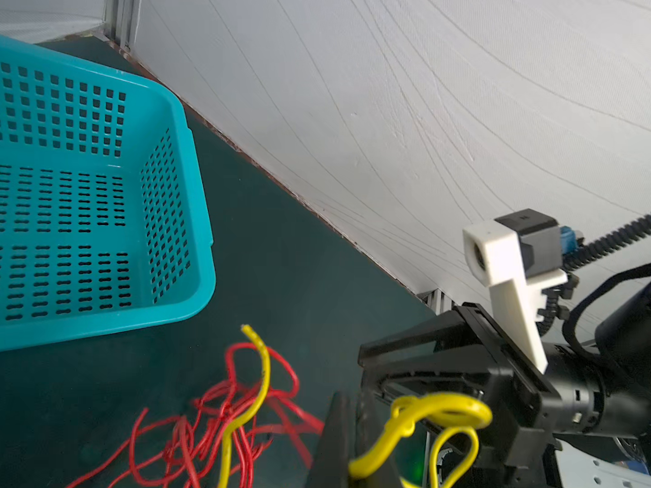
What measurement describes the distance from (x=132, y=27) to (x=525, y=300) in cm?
68.5

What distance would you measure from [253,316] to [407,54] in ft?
1.268

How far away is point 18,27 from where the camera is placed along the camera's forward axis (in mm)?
428

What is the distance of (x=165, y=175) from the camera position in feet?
1.125

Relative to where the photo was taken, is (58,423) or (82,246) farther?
(82,246)

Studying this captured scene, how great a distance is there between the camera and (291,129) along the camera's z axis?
540mm

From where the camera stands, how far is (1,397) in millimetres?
254

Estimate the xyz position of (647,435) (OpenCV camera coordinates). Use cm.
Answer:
(22.0, 12.3, 19.4)

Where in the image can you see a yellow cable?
(436, 406)

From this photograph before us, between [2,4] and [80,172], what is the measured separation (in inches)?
9.21

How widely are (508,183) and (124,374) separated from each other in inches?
20.90

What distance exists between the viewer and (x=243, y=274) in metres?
0.412

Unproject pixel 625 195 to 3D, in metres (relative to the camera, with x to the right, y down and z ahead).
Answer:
(0.428, -0.065, 0.400)

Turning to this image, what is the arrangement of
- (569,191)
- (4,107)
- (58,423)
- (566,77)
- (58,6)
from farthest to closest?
(58,6) > (569,191) > (566,77) > (4,107) > (58,423)

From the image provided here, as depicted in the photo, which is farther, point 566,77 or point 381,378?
point 566,77

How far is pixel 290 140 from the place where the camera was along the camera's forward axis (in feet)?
1.812

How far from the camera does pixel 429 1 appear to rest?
36.7 cm

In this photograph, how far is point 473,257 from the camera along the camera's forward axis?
0.176 metres
